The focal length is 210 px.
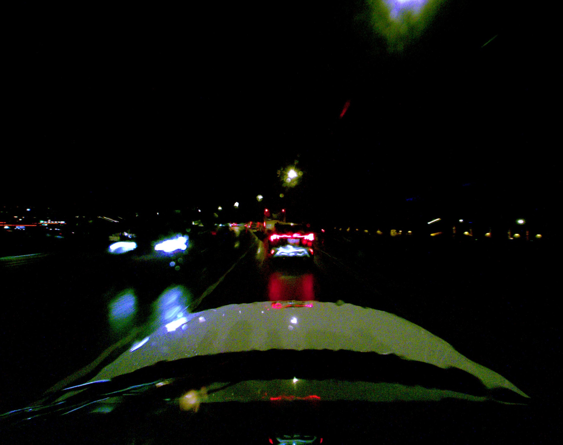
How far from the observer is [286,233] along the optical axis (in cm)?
718

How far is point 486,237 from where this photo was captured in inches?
240

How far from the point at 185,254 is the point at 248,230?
1987 inches

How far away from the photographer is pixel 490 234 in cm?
612

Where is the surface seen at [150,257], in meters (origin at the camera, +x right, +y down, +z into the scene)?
(-4.23, 1.12, 6.59)

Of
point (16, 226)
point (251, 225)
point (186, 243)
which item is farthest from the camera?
point (16, 226)

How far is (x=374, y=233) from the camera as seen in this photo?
12988mm

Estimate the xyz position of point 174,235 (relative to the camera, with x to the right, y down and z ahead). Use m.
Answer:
(-3.88, 0.49, 7.41)

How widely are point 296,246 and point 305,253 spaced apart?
391 millimetres

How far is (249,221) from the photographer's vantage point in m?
57.1

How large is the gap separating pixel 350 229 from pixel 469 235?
32.7 ft

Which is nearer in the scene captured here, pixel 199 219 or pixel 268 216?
pixel 199 219

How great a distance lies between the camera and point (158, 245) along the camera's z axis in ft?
21.8

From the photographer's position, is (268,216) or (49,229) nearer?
(49,229)

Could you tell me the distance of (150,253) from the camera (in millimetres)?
6567

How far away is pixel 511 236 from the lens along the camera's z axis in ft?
17.3

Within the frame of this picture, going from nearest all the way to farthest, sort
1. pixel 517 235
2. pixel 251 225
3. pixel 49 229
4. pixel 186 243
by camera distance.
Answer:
pixel 517 235 → pixel 186 243 → pixel 49 229 → pixel 251 225

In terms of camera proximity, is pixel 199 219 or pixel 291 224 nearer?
pixel 291 224

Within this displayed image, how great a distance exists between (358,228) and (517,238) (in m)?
9.97

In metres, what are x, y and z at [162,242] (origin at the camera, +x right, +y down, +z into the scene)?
(-3.89, 0.65, 6.66)

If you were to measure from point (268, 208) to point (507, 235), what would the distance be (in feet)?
63.5

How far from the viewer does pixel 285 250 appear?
7081 millimetres

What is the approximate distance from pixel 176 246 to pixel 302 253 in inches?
163
